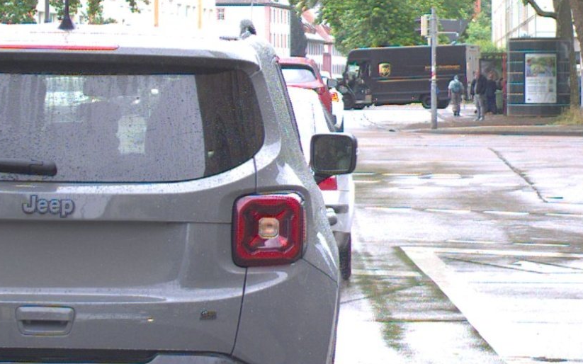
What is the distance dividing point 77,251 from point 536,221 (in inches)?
748

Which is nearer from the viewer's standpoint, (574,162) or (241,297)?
(241,297)

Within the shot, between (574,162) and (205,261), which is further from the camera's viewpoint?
(574,162)

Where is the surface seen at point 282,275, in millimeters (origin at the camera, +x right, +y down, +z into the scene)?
(-28, 277, 7238)

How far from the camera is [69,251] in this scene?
7076mm

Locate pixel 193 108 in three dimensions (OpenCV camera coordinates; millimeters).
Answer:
(-285, -212, 7097)

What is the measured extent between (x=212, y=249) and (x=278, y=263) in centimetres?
21

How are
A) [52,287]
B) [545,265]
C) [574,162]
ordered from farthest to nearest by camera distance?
[574,162] → [545,265] → [52,287]

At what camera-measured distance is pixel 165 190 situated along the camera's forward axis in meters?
6.92

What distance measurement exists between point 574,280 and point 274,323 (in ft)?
37.7

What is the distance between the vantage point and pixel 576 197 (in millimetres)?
29576

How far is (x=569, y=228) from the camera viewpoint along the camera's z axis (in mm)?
24744

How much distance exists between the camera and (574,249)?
22.0m

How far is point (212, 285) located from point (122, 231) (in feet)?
1.01

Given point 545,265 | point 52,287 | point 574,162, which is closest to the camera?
point 52,287

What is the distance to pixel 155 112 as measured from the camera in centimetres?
722

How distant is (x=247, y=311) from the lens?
710 centimetres

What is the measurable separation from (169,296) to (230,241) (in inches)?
9.3

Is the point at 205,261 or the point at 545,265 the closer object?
the point at 205,261

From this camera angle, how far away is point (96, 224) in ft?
22.9

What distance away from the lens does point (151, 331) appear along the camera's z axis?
7087mm

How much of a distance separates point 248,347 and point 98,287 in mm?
474

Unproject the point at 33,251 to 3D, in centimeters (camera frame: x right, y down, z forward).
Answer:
(-75, 20, 705)
